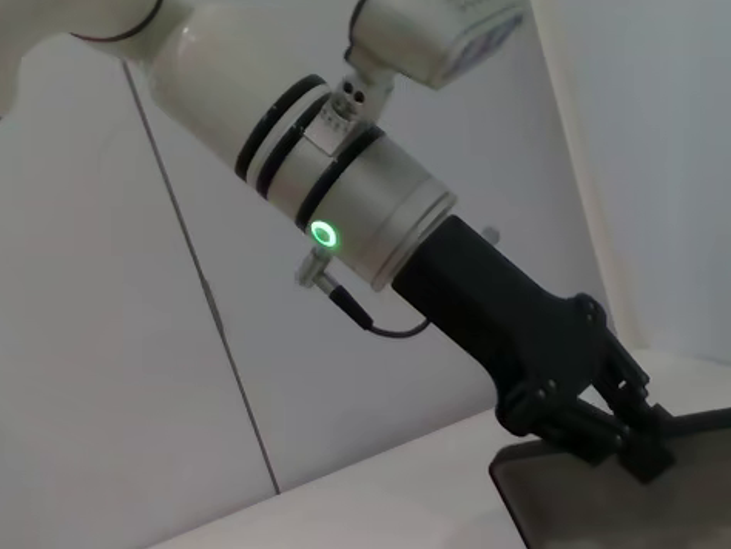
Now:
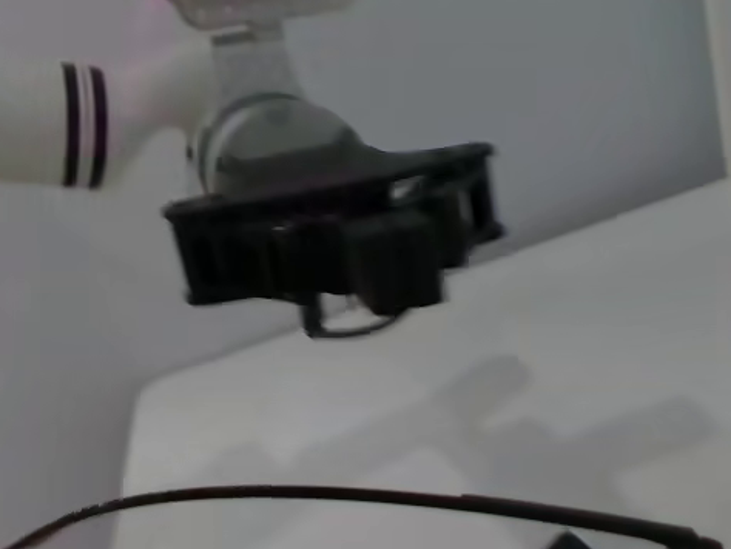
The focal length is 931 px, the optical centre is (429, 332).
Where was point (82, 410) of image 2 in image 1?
out of view
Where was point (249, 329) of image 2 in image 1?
[167, 519]
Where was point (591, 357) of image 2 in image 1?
hidden
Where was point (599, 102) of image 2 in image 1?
hidden
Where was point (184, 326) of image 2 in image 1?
[99, 518]
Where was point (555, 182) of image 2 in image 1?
[467, 361]
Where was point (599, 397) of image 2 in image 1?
hidden
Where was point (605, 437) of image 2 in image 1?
out of view
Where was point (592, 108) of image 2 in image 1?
hidden
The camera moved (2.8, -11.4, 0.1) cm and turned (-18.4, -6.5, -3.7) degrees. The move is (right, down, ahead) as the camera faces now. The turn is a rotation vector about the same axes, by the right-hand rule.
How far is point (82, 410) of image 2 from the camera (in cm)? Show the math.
In image 1: out of view, so can't triangulate
Depth ≈ 82.3 cm
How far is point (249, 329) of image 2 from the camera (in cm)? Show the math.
In image 1: (167, 519)
Lens distortion: small
Without the rotation = (167, 519) rotated by (18.4, 6.5, 3.7) degrees = (279, 203)
Shift in y = 203 - 329 = -126 px
Pixels from centre = 203 - 332 = -129 px
Depth = (focal length · move down - pixels from centre · move ahead) / shift = (931 · (-11.4) - (-129) · 0.1) / (-126) = (-10613.4 - (-12.9)) / (-126) = -10600.5 / (-126) = 84.1 cm
